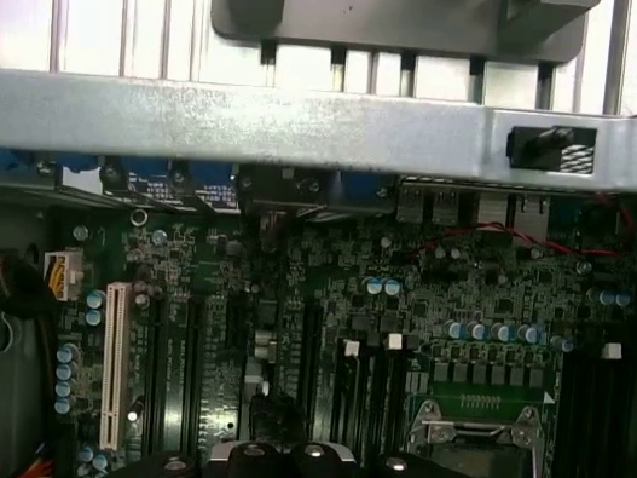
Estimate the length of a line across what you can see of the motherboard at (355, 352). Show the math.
True size: about 28.9 cm
Endpoints: (57, 357), (621, 348)
Apparent size = sqrt((621 - 57)^2 + (357 - 348)^2) = 564 px
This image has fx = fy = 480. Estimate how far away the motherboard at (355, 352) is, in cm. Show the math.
Distance = focal length * true size / apparent size = 480 * 28.9 / 564 = 24.6 cm
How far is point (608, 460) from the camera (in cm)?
25.9
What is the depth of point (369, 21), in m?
0.263
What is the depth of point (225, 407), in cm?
25.7
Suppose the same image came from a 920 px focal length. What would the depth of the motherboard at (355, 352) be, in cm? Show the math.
Distance = focal length * true size / apparent size = 920 * 28.9 / 564 = 47.1 cm
